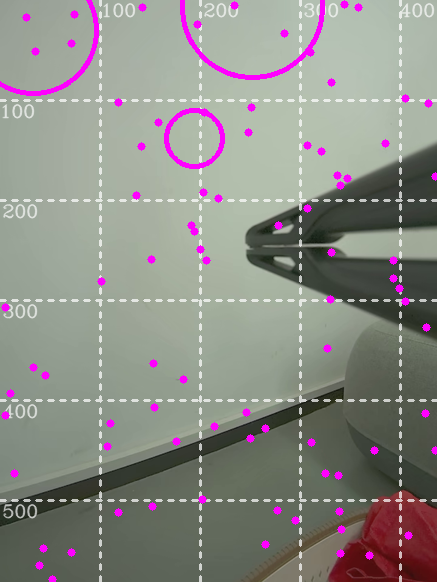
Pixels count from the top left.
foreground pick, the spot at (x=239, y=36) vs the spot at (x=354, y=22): the spot at (x=239, y=36)
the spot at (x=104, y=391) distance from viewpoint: 0.627 m
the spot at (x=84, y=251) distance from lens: 0.568 m
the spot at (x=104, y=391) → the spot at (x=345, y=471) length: 0.566 m
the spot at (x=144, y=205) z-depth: 0.605 m
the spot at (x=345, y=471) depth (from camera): 0.706 m
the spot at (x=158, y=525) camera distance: 0.582 m
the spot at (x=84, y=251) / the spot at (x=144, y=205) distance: 0.147 m
